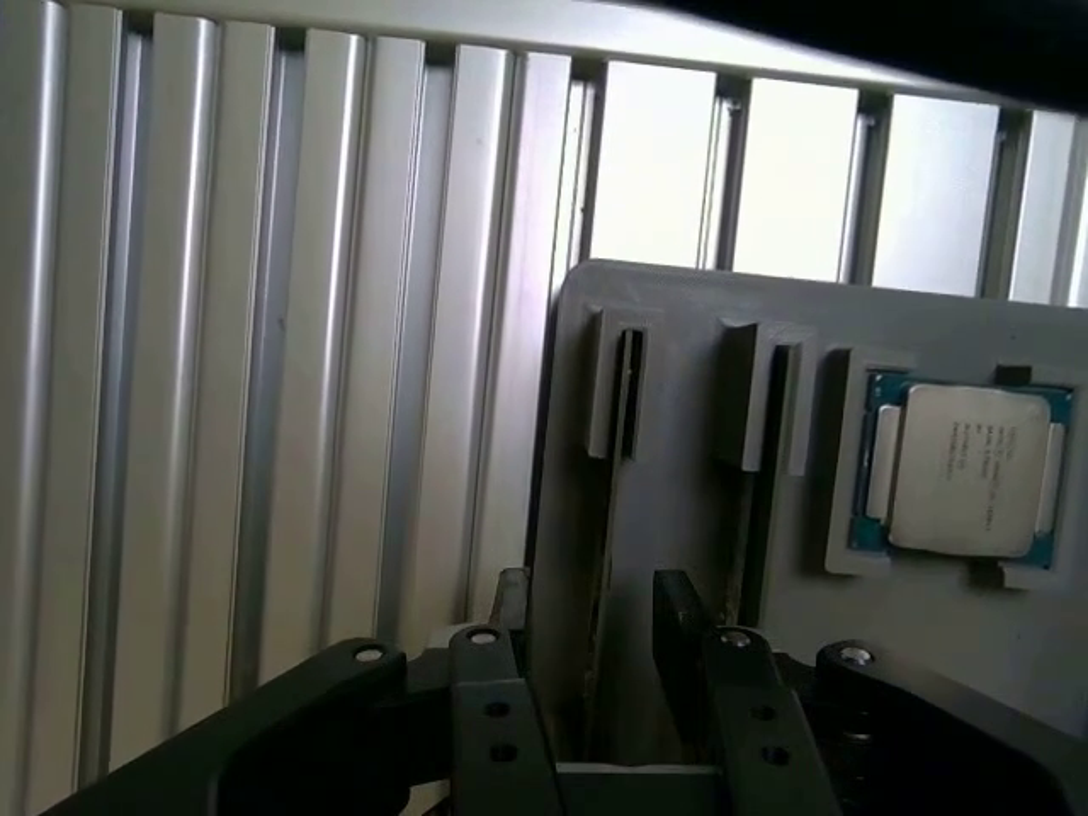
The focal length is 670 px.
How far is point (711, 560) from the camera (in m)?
0.18
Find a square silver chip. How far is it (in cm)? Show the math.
Position in the image: (973, 442)
Endpoints: (958, 555), (981, 388)
Apparent size = sqrt((981 - 958)^2 + (555 - 388)^2) = 169 px
Physical size ≈ 4.2 cm
Distance from the camera = focal length * physical size / apparent size = 670 * 4.2 / 169 = 16.7 cm
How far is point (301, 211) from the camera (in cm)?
18.1
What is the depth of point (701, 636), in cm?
11.3
